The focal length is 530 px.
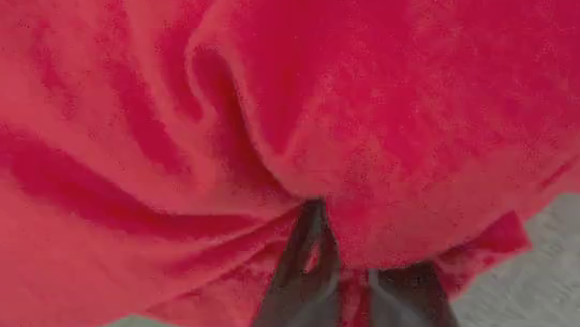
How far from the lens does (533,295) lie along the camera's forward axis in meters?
0.104

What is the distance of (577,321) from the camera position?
103 mm

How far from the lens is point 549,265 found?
0.102 m

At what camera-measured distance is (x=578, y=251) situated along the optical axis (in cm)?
10.1
